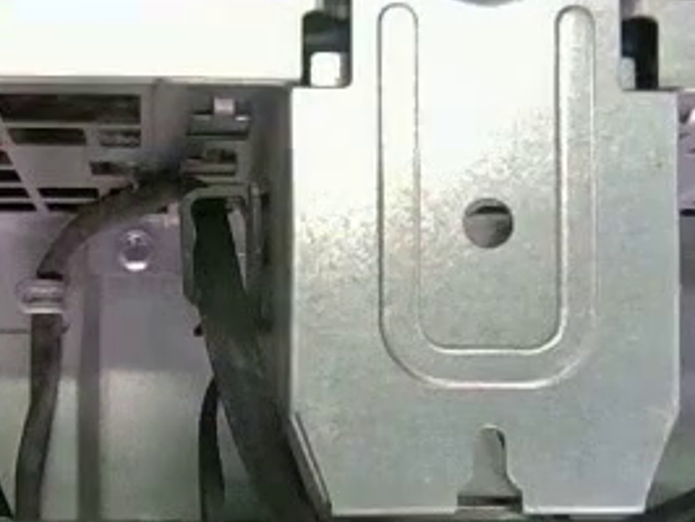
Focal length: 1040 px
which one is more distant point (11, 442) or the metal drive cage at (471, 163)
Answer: point (11, 442)
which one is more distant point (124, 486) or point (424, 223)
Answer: point (124, 486)
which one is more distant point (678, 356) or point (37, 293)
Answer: point (37, 293)
